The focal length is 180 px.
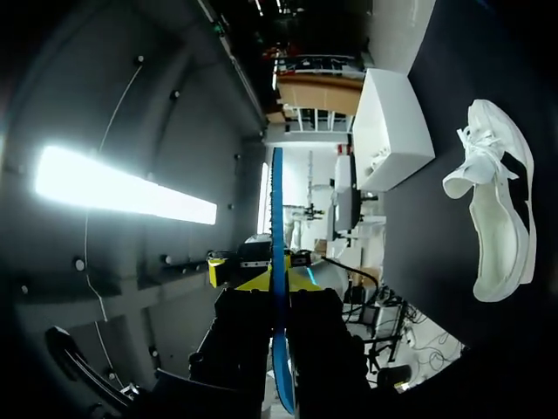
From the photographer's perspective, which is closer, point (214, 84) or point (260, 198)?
point (214, 84)

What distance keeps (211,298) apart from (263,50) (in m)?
5.27

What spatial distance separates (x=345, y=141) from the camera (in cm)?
475.2

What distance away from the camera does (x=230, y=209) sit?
4.78 m

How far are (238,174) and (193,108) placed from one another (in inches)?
97.39

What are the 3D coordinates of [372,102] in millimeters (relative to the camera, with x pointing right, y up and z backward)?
(318, 356, -508)

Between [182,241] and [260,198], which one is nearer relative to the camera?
[182,241]

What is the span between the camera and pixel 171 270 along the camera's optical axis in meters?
2.54

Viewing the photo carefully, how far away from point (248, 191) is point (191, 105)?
9.310 ft

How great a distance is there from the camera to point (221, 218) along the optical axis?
4341 mm

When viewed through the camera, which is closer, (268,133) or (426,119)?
(426,119)

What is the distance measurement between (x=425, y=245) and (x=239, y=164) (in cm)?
511.3

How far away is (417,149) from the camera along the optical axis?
34.0 centimetres

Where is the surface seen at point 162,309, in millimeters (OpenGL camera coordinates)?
(-1886, -1657, -2169)

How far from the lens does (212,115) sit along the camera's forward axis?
3.45m

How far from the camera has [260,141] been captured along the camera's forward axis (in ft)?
17.10

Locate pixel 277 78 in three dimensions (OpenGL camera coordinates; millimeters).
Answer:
(-50, 2325, -2790)

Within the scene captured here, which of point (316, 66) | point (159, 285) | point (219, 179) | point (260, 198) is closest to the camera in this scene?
point (159, 285)

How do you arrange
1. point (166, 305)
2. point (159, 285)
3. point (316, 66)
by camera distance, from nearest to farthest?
point (159, 285) < point (166, 305) < point (316, 66)

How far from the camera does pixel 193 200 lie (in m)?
2.04

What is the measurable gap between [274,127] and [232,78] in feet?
7.53

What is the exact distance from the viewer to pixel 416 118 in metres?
0.35

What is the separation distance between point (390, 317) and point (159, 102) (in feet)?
11.69
